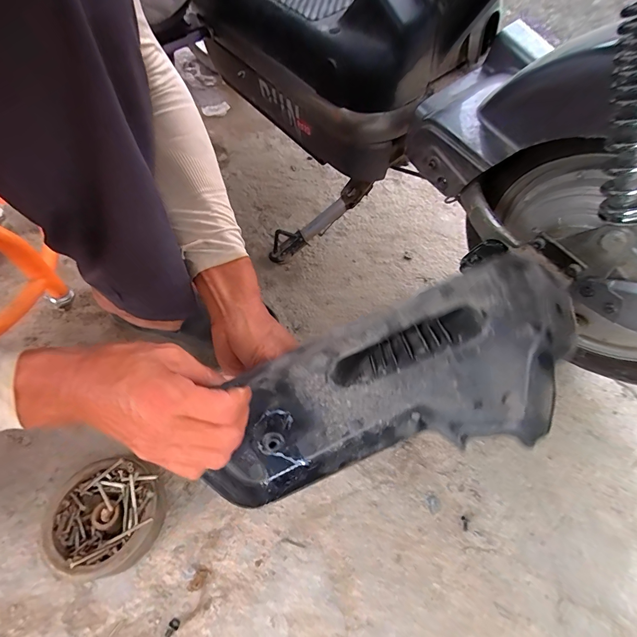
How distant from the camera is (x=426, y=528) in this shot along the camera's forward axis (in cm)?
40.6

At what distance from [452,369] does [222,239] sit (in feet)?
0.83

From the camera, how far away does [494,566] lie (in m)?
0.39

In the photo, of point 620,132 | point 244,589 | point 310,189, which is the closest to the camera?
point 620,132

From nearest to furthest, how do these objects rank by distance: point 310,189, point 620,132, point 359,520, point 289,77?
point 620,132
point 359,520
point 289,77
point 310,189

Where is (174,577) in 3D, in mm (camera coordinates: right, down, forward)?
(-152, 273, 367)

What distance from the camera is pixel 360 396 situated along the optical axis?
0.31 meters

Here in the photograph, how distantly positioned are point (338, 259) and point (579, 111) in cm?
39.9

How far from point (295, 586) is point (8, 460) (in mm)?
371

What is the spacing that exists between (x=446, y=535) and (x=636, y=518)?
23.4 cm

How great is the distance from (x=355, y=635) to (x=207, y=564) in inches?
6.57

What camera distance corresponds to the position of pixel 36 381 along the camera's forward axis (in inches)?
9.71

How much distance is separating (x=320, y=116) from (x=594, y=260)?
38.2 cm

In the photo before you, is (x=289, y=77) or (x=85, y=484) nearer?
(x=85, y=484)

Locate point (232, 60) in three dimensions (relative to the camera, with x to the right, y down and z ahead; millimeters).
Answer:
(-150, -450, 609)

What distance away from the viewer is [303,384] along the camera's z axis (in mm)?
307

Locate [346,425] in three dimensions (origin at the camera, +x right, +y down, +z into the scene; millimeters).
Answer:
(25, 96, 315)

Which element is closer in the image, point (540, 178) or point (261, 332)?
point (261, 332)

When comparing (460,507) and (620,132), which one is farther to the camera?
(460,507)

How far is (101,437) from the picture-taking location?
43.7 cm

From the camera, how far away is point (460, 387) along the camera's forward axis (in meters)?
0.29

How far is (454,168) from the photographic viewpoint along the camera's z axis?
0.40m

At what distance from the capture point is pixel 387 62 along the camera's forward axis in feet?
1.29
